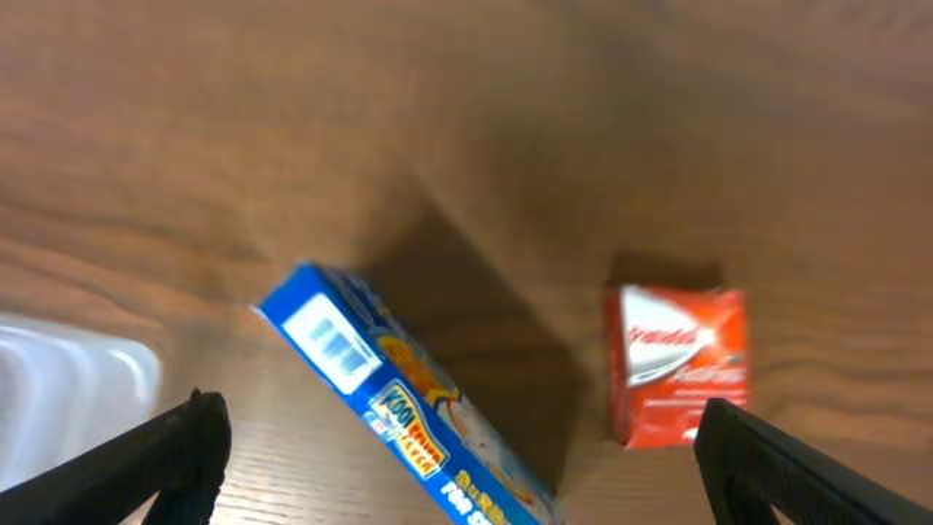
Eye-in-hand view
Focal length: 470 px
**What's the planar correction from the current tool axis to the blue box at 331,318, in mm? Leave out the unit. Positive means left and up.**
(+49, -21)

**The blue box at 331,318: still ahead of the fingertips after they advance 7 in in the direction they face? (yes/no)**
No

